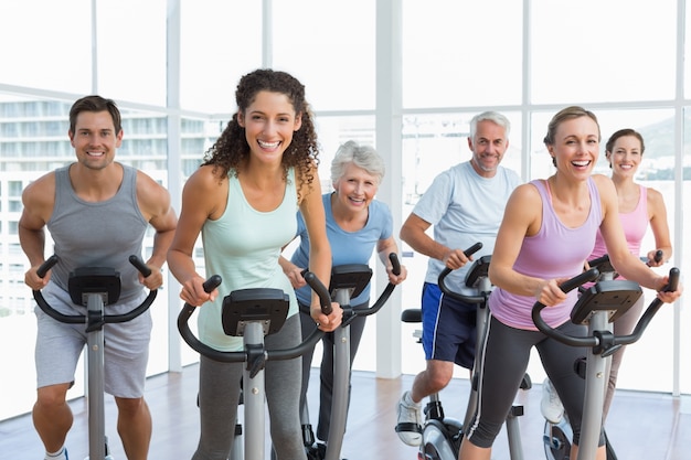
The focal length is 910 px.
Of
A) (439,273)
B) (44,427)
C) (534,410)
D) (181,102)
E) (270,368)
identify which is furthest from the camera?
(181,102)

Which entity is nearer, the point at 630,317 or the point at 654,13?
the point at 630,317

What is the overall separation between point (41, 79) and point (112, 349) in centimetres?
241

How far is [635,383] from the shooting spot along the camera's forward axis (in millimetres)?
6238

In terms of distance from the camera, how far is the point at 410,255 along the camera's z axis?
21.9 ft

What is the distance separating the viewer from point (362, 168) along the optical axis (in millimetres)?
3686

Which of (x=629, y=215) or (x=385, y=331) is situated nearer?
(x=629, y=215)

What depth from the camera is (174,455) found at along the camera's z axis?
15.4ft

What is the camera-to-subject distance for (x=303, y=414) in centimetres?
400

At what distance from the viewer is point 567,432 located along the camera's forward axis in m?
4.05

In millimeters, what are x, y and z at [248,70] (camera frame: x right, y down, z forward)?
(-750, -1243, 7043)

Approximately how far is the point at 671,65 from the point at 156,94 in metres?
3.59

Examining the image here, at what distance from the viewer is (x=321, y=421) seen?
13.1 ft

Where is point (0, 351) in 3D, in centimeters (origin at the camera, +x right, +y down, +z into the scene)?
(-201, 71, 529)

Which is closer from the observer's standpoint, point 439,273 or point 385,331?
point 439,273

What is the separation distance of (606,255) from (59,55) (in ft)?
11.5

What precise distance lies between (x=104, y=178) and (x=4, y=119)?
2.06 m

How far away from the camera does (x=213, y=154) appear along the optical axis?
285 cm

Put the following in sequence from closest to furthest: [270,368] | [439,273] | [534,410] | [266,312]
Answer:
[266,312] < [270,368] < [439,273] < [534,410]

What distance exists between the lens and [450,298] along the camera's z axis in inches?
163

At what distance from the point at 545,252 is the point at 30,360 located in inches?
143

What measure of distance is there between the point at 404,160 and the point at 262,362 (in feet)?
14.8

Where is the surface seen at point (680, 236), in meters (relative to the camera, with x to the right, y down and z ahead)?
(2.25, 0.04, 6.08)
